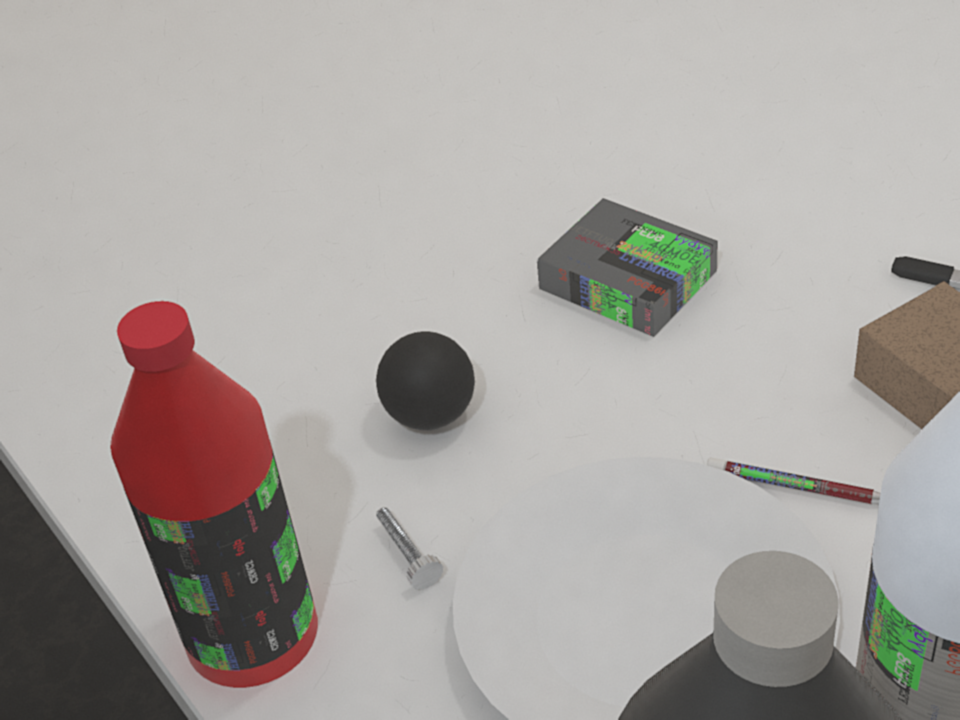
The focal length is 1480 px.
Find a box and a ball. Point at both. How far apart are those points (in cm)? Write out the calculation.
Box: at (628, 266), depth ≈ 90.4 cm
Ball: at (425, 380), depth ≈ 81.4 cm
Offset in the image plane ≈ 13.9 cm
Depth offset = 90.4 - 81.4 = 9.0 cm
Straight-line distance = √(offset in the image plane² + depth offset²) = √(13.9² + 9.0²) = 16.6 cm
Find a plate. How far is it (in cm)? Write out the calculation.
Position in the image: (607, 580)
Edge pixels: (465, 661), (771, 495)
Span in the image = √((771 - 465)² + (661 - 495)²) = 348 px
Real span ≈ 18.4 cm
Depth = focal length · real span / span in the image = 1480 · 18.4 / 348 = 78.3 cm
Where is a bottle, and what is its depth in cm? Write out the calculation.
Position in the image: (210, 505)
Edge pixels: (133, 513), (278, 473)
Span in the image = √((278 - 133)² + (513 - 473)²) = 150 px
Real span ≈ 6.7 cm
Depth = focal length · real span / span in the image = 1480 · 6.7 / 150 = 66.1 cm
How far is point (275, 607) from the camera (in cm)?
70.5
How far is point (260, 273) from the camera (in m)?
0.973
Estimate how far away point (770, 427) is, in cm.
83.1
